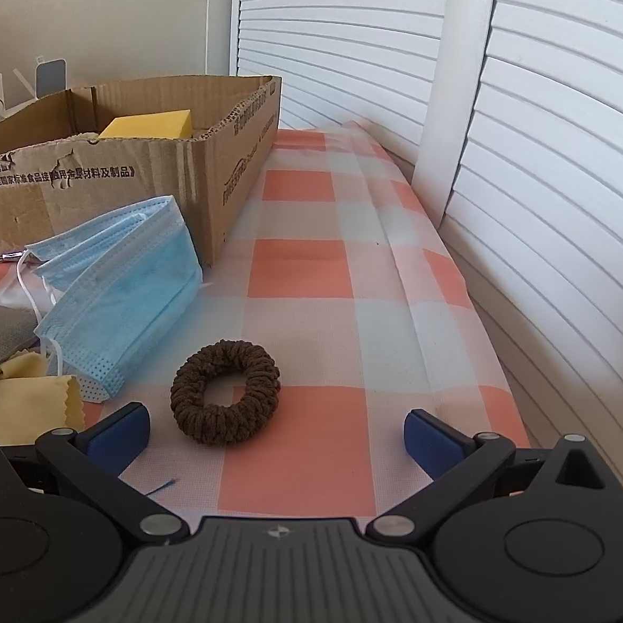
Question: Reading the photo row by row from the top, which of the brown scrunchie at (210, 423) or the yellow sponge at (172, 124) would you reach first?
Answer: The yellow sponge

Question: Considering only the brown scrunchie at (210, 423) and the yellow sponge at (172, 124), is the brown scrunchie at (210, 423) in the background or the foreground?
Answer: The foreground

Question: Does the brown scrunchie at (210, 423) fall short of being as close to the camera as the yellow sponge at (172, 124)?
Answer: No

